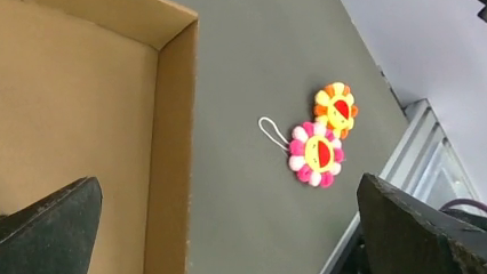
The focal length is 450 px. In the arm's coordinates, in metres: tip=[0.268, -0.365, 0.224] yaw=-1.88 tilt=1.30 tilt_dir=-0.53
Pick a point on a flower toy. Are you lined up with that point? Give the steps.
Flower toy: at (336, 111)
Spot straight below the gripper: (42, 241)
Gap right in the image ≈ 0.301 m
Gap up in the image ≈ 0.165 m
Image right, in the arm's axes = (cos(yaw), sin(yaw)) = (cos(-1.88), sin(-1.88)) = (-0.304, -0.953)
Image up, in the arm's axes = (-sin(yaw), cos(yaw)) = (0.953, -0.304)
Move = gap right × image right + gap up × image up = 0.301 × (-0.304, -0.953) + 0.165 × (0.953, -0.304) = (0.066, -0.337) m
Target = tip + move = (0.268, -0.365) + (0.066, -0.337) = (0.334, -0.702) m
Length of the move = √(0.066² + (-0.337)²) = 0.343 m
Lined up (within 0.02 m)? 0.343 ≥ 0.02, so no
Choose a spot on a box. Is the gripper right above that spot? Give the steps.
Box: at (18, 72)
Spot straight below the gripper: (42, 241)
Gap right in the image ≈ -0.034 m
Gap up in the image ≈ 0.114 m
Image right, in the arm's axes = (cos(yaw), sin(yaw)) = (cos(-1.88), sin(-1.88)) = (-0.304, -0.953)
Image up, in the arm's axes = (-sin(yaw), cos(yaw)) = (0.953, -0.304)
Move = gap right × image right + gap up × image up = -0.034 × (-0.304, -0.953) + 0.114 × (0.953, -0.304) = (0.119, -0.002) m
Target = tip + move = (0.268, -0.365) + (0.119, -0.002) = (0.387, -0.367) m
Length of the move = √(0.119² + (-0.002)²) = 0.119 m
Lined up (within 0.02 m)? 0.119 ≥ 0.02, so no
